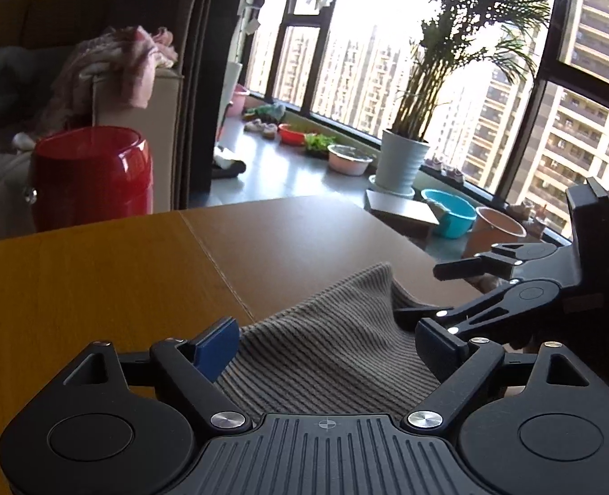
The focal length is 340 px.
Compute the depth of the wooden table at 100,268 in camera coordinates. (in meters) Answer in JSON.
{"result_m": 0.280}
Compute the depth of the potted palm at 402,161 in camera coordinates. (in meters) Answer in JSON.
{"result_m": 1.891}
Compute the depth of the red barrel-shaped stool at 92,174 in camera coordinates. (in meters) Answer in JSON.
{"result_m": 0.452}
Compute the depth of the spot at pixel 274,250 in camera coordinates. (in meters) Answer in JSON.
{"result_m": 0.369}
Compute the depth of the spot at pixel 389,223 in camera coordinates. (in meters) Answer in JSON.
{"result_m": 1.425}
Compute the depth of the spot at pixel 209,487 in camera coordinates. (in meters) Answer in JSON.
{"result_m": 0.041}
